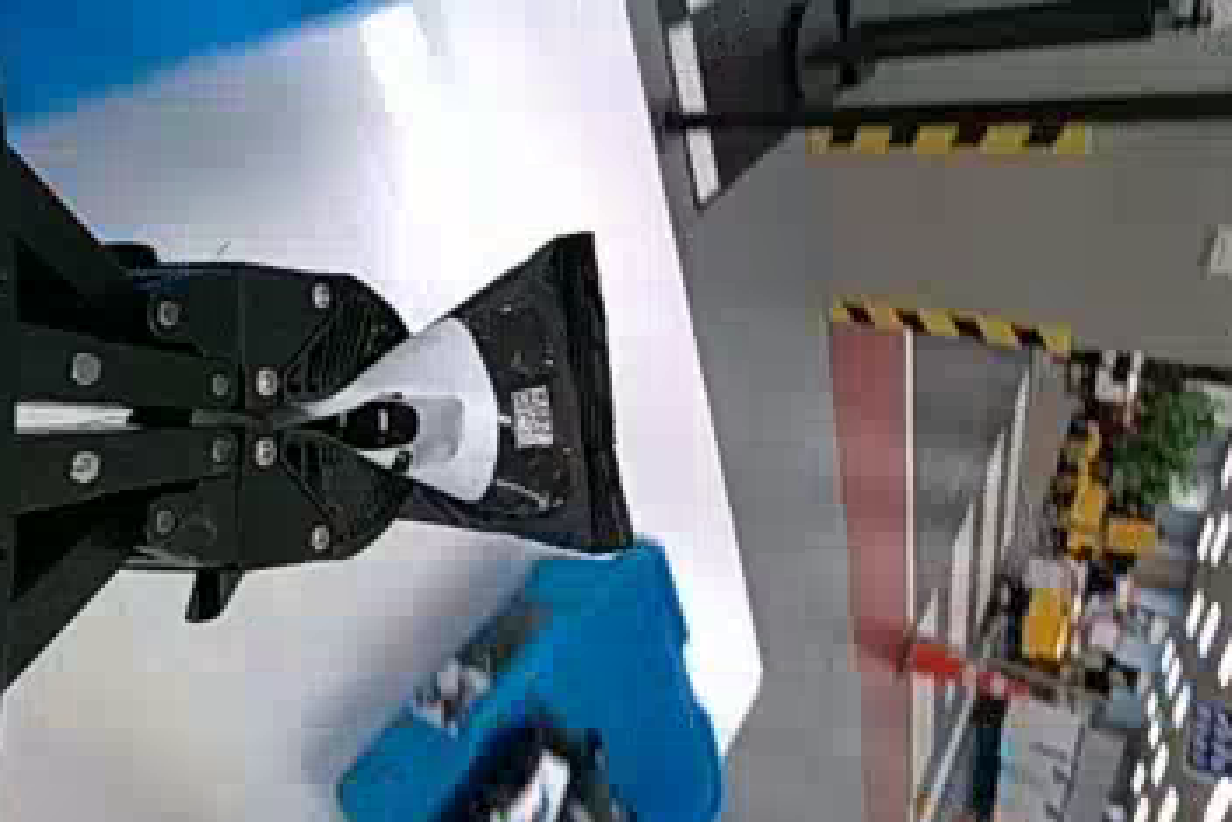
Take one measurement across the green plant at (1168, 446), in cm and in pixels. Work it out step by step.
Actual size ≈ 70.3 cm
Endpoints: (1138, 427), (1193, 463)
Size in the image = √((1193 - 1138)² + (463 - 427)²) = 66 px
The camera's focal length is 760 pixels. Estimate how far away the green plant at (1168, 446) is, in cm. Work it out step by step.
Distance = focal length · actual size / size in the image = 760 · 70.3 / 66 = 809.5 cm
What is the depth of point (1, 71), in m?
0.19
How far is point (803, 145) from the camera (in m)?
2.35
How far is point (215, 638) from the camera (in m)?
0.33
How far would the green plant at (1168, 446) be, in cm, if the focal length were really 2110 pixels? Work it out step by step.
Distance = focal length · actual size / size in the image = 2110 · 70.3 / 66 = 2247.5 cm
